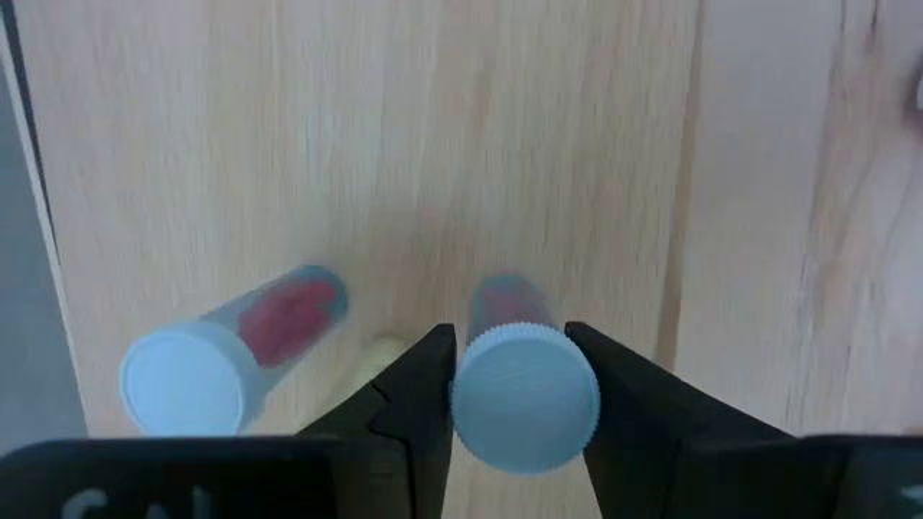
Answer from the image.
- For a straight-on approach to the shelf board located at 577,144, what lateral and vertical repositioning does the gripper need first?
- right: 21 mm / up: 42 mm
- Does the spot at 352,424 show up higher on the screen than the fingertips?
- no
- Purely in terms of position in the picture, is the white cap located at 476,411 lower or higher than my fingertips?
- lower
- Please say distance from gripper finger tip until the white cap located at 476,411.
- 34 mm
